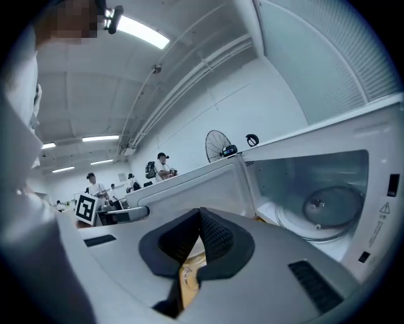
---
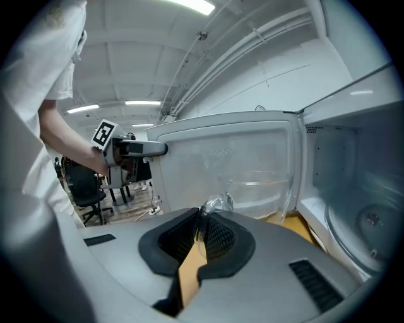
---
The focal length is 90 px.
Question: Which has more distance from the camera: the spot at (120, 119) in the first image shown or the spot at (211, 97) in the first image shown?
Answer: The spot at (120, 119) in the first image shown

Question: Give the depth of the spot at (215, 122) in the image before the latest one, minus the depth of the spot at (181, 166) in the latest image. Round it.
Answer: 178 centimetres

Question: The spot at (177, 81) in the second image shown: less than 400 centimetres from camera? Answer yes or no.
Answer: Yes

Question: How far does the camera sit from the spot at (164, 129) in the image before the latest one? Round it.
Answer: About 297 centimetres

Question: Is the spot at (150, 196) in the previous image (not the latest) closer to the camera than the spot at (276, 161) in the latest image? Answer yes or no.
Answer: No

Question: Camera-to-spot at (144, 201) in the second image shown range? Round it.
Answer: About 160 centimetres

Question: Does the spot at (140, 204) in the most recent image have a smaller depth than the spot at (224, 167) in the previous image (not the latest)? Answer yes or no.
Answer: No

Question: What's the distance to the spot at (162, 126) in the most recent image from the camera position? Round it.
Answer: About 18 centimetres

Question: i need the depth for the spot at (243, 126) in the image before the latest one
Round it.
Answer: About 163 centimetres

